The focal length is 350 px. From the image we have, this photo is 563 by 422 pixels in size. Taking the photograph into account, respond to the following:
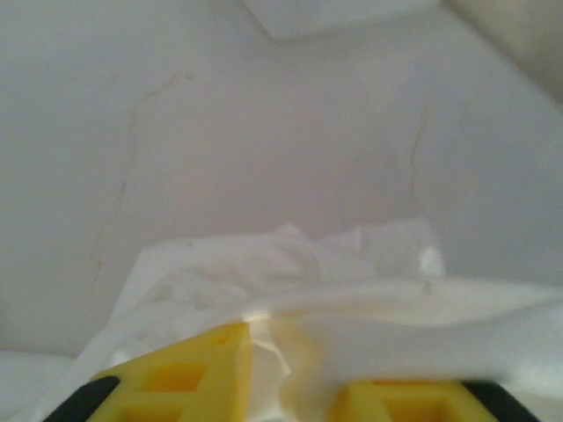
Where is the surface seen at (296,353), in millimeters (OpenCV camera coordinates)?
(4, 38, 92)

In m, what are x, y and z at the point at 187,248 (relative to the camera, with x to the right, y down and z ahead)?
(-0.060, 0.024, 0.221)

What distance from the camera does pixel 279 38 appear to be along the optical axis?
0.372 metres

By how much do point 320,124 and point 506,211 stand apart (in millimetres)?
204

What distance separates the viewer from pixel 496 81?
44.1 centimetres

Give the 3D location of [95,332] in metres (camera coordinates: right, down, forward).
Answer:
(-0.117, 0.077, 0.215)

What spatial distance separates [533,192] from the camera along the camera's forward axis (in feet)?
1.190

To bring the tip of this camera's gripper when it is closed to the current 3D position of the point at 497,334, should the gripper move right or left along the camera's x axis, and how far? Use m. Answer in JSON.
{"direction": "right", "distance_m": 0.045}

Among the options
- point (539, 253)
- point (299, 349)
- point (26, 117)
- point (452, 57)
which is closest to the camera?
point (299, 349)

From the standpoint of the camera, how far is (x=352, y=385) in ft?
0.205

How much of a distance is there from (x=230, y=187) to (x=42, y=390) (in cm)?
17.5

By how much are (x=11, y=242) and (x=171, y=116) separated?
0.151 metres

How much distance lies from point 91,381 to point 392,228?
0.851 ft

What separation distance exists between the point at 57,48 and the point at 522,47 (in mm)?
596

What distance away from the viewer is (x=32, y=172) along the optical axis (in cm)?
25.1

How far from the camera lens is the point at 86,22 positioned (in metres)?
0.329

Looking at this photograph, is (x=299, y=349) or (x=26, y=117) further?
(x=26, y=117)

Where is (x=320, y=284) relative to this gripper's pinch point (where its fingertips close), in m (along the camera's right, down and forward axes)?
(0.023, 0.013, 0.131)

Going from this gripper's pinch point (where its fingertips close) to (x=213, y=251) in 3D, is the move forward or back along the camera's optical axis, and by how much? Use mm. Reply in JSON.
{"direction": "forward", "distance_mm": 129}

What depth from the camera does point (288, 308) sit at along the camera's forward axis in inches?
3.70

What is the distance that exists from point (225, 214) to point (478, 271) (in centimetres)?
22.4

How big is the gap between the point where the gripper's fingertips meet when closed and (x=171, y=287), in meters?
0.127

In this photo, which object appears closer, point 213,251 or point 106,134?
point 213,251

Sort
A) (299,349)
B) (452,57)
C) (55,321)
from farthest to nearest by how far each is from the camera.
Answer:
(452,57) → (55,321) → (299,349)

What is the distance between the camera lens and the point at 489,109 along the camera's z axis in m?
0.411

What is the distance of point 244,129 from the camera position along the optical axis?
313 mm

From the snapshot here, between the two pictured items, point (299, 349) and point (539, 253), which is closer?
point (299, 349)
